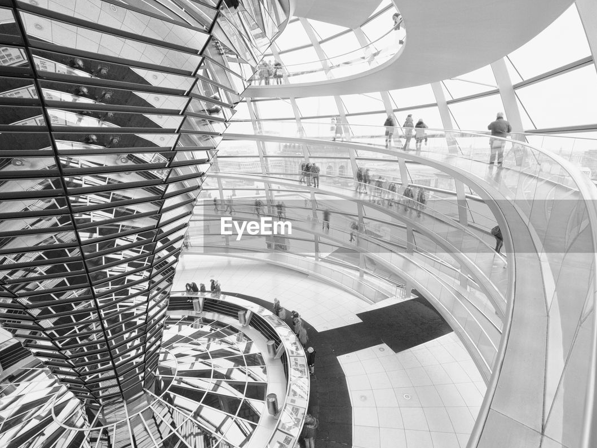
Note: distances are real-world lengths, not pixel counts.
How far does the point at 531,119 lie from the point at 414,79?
424 centimetres

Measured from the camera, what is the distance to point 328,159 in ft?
68.4

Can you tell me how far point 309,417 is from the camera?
9.40 metres

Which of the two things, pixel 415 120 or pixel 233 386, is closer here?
pixel 233 386

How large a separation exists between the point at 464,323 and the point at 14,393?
14701 mm

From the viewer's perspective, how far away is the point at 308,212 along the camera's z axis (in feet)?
67.7

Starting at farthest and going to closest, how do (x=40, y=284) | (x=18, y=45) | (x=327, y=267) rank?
1. (x=327, y=267)
2. (x=40, y=284)
3. (x=18, y=45)

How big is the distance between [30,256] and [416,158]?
11.6 meters

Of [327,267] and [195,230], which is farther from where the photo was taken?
[195,230]

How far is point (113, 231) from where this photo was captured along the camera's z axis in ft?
20.0

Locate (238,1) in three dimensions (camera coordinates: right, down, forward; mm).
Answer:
(-737, -2744, 4137)

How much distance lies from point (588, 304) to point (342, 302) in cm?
1668

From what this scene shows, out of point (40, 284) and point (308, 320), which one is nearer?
point (40, 284)

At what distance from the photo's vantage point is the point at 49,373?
1226cm

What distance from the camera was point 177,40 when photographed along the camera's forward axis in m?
4.21

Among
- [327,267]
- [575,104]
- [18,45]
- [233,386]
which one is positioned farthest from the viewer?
[327,267]

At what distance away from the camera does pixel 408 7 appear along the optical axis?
6.45m

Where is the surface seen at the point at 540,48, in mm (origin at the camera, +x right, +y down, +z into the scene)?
(7415, -5345, 9842)

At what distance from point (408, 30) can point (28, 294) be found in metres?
9.47

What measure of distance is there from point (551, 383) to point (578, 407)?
2.82 ft

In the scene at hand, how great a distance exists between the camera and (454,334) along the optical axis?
46.8 ft

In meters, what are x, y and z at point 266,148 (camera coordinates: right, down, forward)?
(-1.95, -4.68, 20.60)

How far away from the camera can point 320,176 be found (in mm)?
18980
